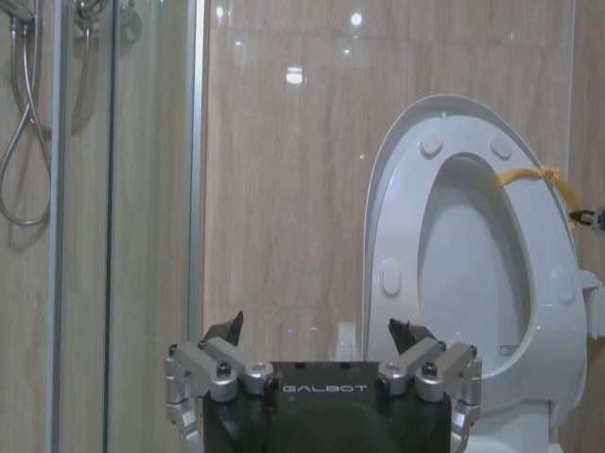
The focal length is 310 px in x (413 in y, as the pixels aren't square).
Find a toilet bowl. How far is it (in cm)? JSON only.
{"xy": [469, 257], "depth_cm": 60.6}
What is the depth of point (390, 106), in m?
0.873
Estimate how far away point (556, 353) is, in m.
0.492
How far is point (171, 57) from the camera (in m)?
0.739
